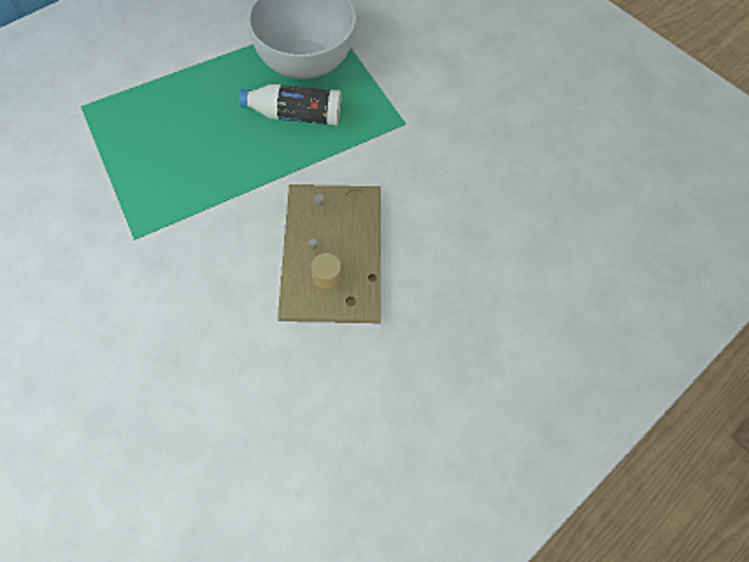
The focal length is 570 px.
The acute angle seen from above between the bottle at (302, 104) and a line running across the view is 6°.
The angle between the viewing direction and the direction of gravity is 24°.
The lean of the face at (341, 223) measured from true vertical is 90°.
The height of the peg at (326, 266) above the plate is 31 mm.
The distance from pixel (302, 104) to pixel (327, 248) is 243 mm.
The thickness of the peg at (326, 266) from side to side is 40 mm.
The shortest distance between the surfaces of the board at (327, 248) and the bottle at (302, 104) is 112 mm.
